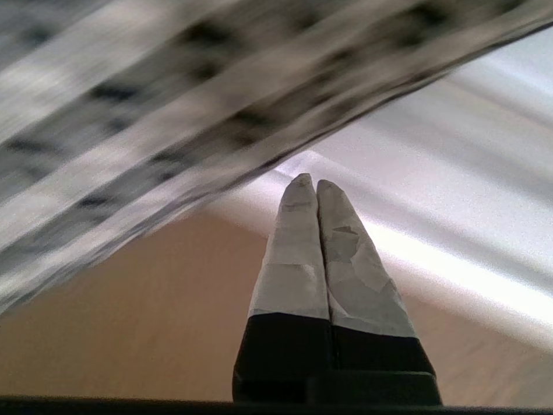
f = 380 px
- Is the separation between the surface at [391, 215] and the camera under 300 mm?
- Yes.
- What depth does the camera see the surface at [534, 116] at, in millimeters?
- 165 mm.
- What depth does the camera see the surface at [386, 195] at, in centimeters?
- 18.3 cm.
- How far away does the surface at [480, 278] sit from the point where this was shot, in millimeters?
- 193 mm.
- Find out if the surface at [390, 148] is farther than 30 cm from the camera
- No.
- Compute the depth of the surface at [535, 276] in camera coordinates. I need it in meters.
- 0.188 m.
